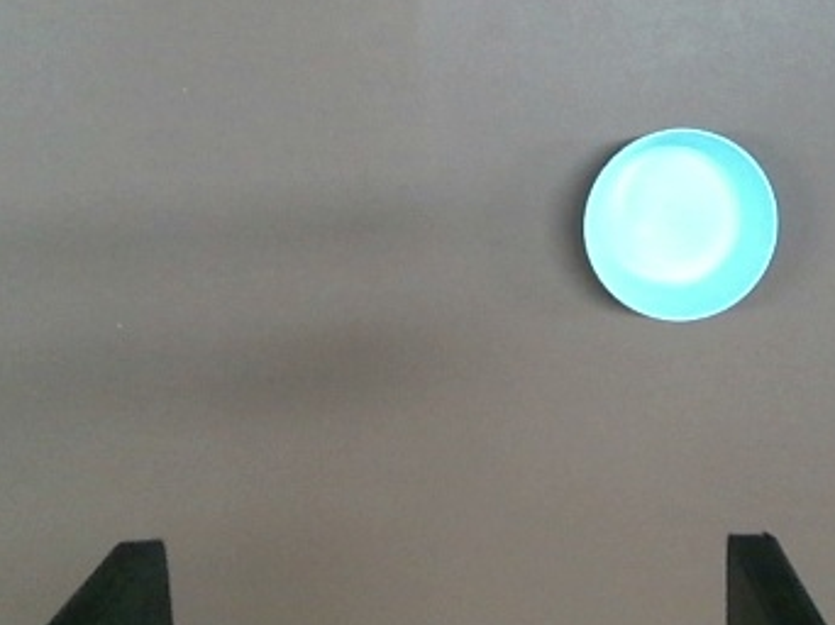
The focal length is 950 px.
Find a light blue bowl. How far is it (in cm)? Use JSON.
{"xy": [677, 223], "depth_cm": 62.4}
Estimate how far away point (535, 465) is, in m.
0.66
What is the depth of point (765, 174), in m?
0.63
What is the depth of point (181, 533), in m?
0.67
